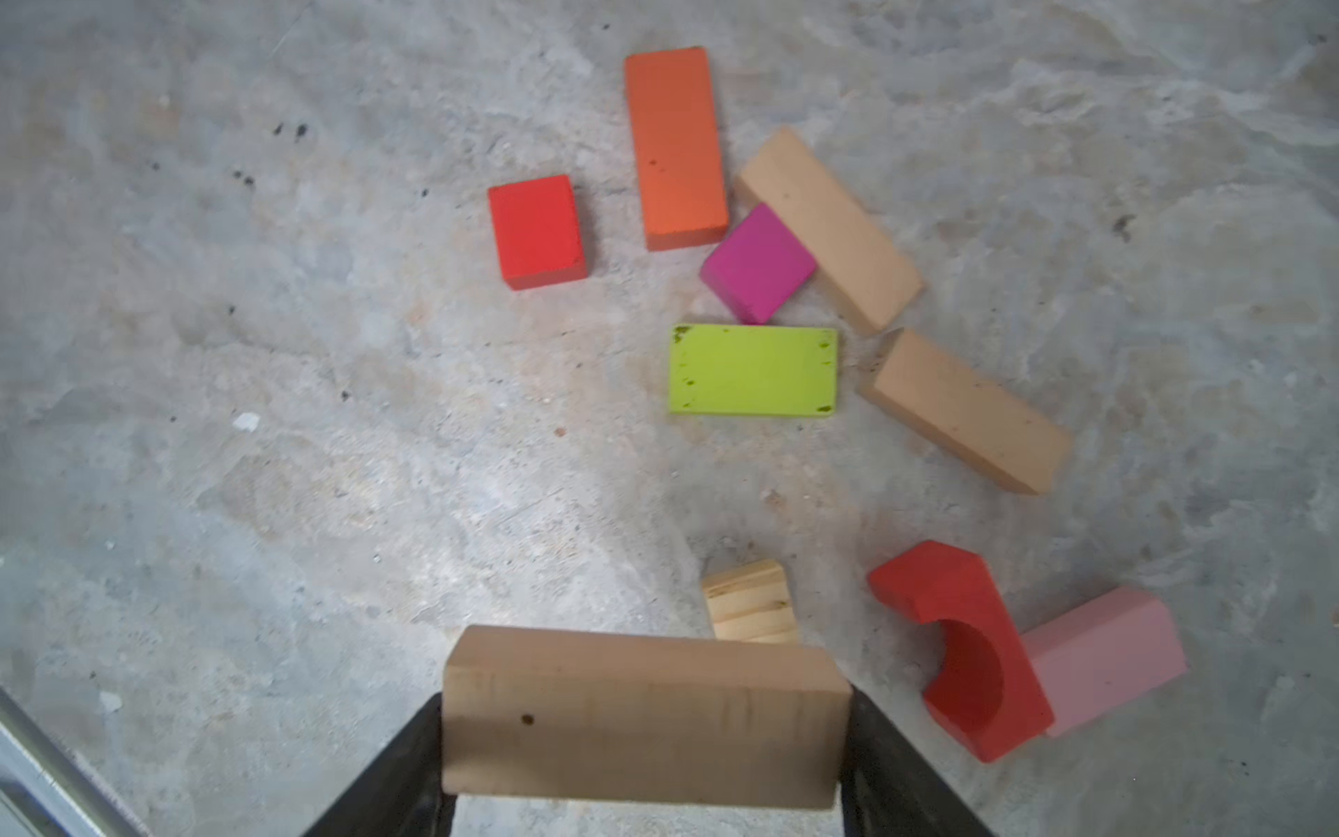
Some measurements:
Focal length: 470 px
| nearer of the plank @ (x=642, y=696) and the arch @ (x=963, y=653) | the plank |
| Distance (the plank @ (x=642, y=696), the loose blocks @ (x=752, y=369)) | 11.6 centimetres |
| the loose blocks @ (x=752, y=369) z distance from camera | 16.9 centimetres |
